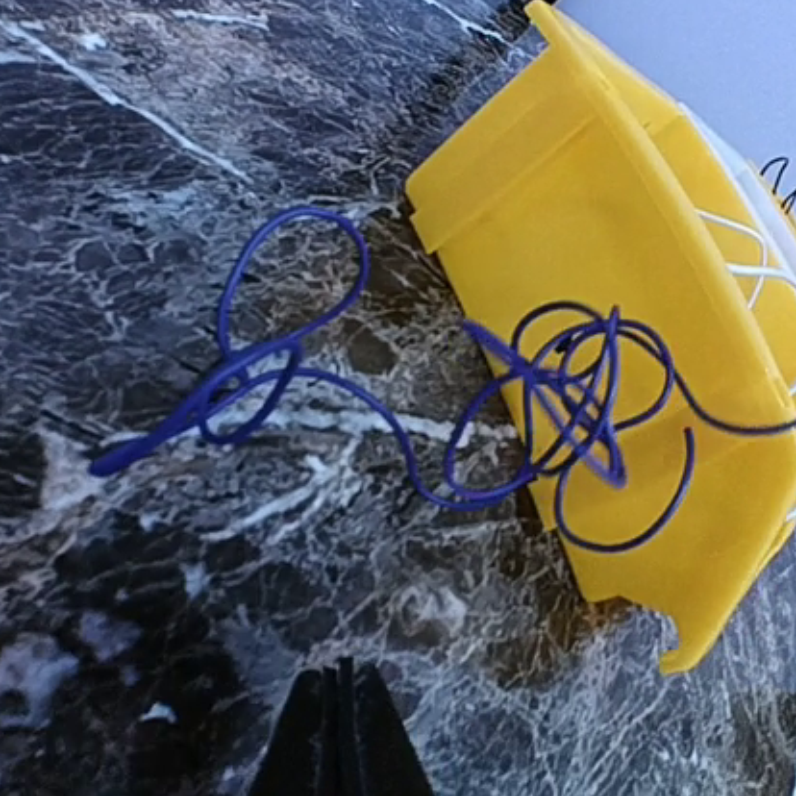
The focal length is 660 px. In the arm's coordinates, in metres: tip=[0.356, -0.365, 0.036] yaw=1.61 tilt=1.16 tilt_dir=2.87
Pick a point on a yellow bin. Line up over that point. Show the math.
Yellow bin: at (556, 199)
Going straight down, the gripper lands at: (268, 705)
Offset right in the image: about 0.055 m
Offset up in the image: about 0.121 m
Image right, in the arm's axes = (cos(yaw), sin(yaw)) = (cos(1.61), sin(1.61)) = (-0.039, 0.999)
Image up, in the arm's axes = (-sin(yaw), cos(yaw)) = (-0.999, -0.039)
Move = offset right * image right + offset up * image up = 0.055 * (-0.039, 0.999) + 0.121 * (-0.999, -0.039) = (-0.123, 0.050) m
Goal = tip + move = (0.356, -0.365) + (-0.123, 0.050) = (0.233, -0.315) m
Length of the move = sqrt((-0.123)^2 + 0.050^2) = 0.133 m
Lined up before the move (within 0.02 m)? 0.133 >= 0.02, so no
